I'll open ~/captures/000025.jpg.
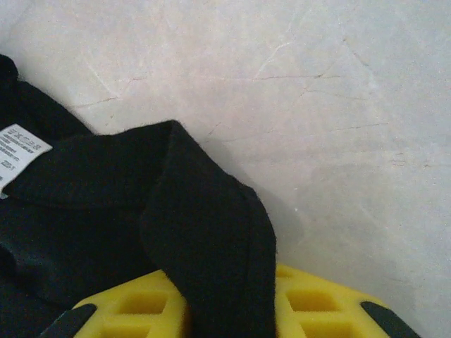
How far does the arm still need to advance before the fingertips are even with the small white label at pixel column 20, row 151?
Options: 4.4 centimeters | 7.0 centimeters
4.4 centimeters

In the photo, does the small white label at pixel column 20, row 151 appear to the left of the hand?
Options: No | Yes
Yes

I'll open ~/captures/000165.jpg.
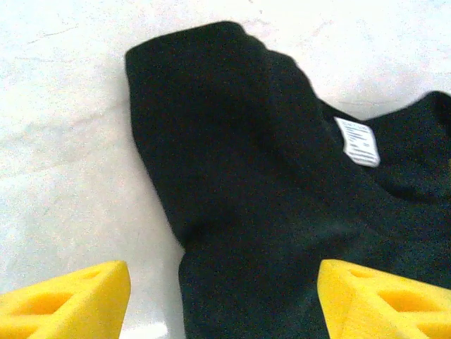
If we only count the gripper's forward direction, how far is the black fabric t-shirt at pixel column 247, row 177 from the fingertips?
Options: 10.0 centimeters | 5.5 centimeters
5.5 centimeters

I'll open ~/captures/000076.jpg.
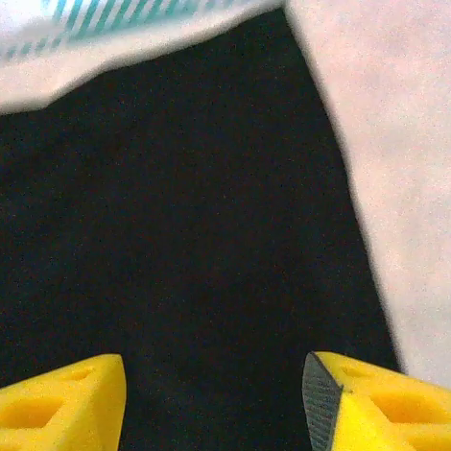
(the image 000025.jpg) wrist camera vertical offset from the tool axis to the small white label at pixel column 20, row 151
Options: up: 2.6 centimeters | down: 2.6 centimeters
up: 2.6 centimeters

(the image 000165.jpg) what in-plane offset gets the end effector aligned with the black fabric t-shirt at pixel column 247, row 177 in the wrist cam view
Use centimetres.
Right: 1.2 centimeters, then up: 0.9 centimeters.

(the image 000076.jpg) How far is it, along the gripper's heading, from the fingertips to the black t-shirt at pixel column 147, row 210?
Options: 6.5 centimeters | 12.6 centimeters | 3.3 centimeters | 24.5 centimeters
12.6 centimeters

